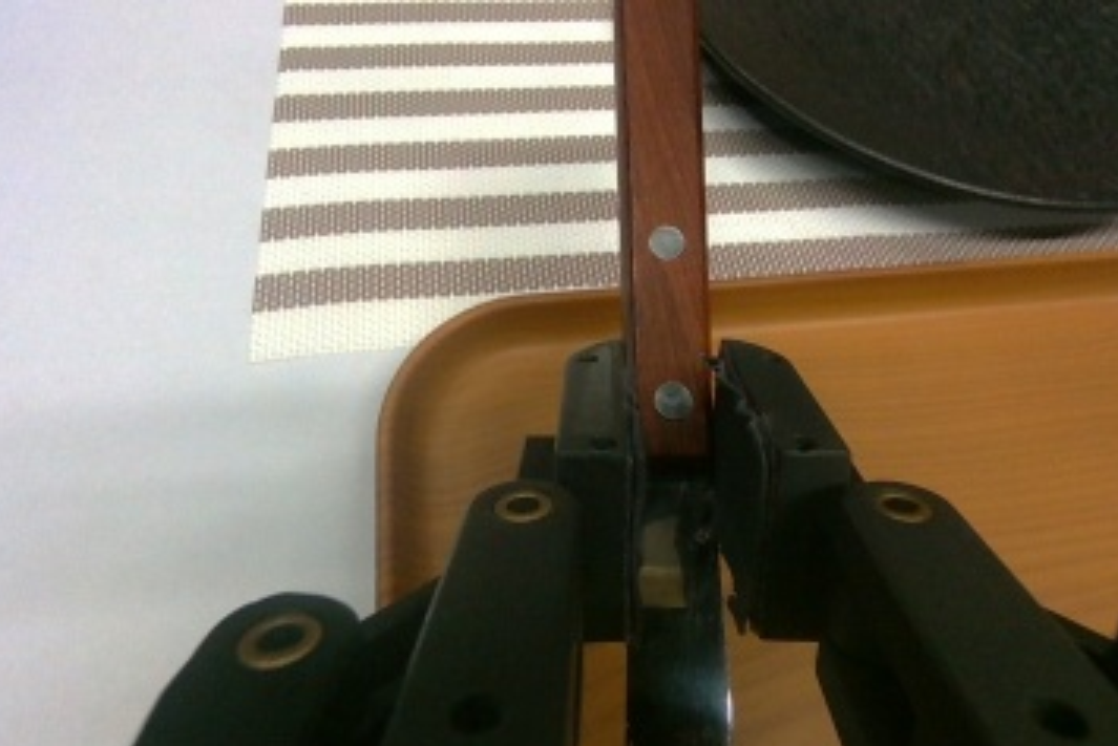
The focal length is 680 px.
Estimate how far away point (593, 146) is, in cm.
20.5
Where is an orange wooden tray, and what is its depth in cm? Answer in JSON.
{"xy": [1043, 410], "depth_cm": 17.0}
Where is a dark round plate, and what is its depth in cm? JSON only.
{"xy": [1009, 80], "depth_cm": 22.5}
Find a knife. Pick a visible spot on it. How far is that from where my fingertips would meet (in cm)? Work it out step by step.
Where the fingertips would meet: at (669, 417), depth: about 11.2 cm
Knife: at (662, 190), depth: about 9.7 cm
Forward = object depth - fingertip depth = 9.7 - 11.2 = -1.5 cm
Right of the fingertips: about -0.2 cm
Down from the fingertips: about -3.3 cm
Total distance = sqrt(forward^2 + right^2 + down^2) = sqrt((-1.5)^2 + (-0.2)^2 + (-3.3)^2) = 3.6 cm
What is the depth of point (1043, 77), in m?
0.227
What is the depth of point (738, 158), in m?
0.207
